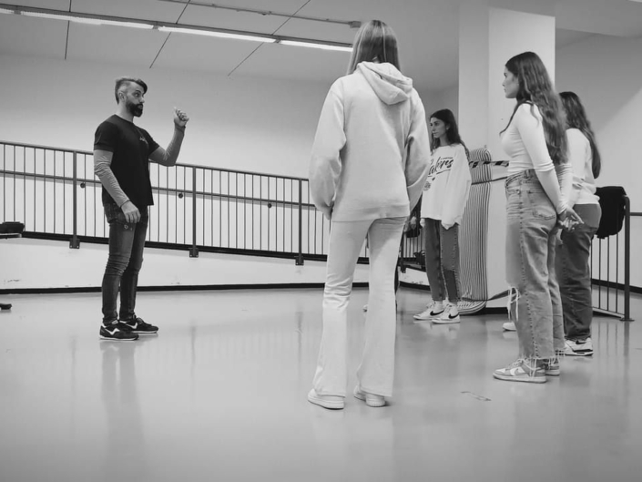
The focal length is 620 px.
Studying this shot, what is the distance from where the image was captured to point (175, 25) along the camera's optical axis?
261 inches

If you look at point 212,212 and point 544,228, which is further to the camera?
point 212,212

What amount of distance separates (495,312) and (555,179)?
272cm

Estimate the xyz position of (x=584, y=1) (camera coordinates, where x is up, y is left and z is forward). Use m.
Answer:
(2.01, -2.21, 5.23)

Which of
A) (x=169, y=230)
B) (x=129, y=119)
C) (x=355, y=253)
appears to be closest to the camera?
(x=355, y=253)

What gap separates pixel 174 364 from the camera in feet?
10.1

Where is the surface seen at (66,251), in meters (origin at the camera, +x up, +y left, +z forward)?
(-0.11, 2.78, 6.80)

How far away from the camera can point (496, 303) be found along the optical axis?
17.0ft

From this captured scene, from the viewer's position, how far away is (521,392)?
8.52 feet

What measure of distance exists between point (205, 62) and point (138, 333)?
551 cm

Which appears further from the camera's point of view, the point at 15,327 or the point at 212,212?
the point at 212,212

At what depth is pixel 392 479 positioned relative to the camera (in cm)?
164

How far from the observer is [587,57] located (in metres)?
7.59

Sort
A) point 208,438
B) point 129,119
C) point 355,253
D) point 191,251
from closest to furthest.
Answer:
point 208,438, point 355,253, point 129,119, point 191,251

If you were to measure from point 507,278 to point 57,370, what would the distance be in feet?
7.02

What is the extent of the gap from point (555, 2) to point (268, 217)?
5.08 metres

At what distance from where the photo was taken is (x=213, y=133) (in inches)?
363

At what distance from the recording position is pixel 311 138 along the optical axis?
9852 millimetres

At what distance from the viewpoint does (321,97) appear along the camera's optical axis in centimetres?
987

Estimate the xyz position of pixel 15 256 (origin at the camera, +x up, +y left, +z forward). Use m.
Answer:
(-0.16, 3.22, 6.56)

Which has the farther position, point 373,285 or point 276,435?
point 373,285

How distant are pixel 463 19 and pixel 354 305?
9.03 feet

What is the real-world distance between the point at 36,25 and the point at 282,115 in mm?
3826
